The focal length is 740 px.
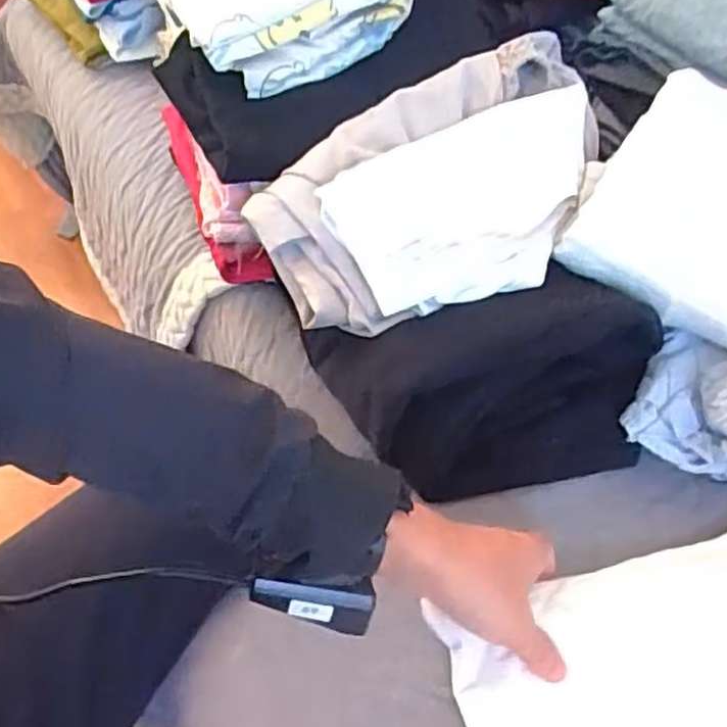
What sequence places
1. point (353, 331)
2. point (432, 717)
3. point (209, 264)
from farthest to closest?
1. point (209, 264)
2. point (353, 331)
3. point (432, 717)

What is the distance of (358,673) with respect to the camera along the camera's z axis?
0.479 meters

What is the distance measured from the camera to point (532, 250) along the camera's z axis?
54.3 cm

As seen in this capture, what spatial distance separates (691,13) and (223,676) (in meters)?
0.608

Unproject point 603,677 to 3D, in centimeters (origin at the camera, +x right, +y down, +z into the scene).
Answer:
(14.2, 19.1, 46.3)

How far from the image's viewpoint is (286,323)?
2.123 feet

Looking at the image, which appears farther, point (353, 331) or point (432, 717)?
point (353, 331)

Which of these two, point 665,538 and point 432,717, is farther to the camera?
point 665,538

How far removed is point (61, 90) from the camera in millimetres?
887

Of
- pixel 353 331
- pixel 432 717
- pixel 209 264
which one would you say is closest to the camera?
pixel 432 717

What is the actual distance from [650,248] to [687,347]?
81 mm

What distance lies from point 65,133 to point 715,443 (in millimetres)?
796

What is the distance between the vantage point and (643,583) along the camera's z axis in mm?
506

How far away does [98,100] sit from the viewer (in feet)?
2.779

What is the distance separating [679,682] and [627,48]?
50.2 centimetres

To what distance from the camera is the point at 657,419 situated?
1.744 feet

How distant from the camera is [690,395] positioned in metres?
0.547

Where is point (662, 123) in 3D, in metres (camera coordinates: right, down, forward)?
(0.213, -0.174, 0.566)

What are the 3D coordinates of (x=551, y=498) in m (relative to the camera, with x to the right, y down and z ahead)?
(0.132, 0.099, 0.550)

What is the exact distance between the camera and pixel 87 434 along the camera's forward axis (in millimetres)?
309

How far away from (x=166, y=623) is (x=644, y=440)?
0.362 meters

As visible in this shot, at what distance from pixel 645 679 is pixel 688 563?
0.087m
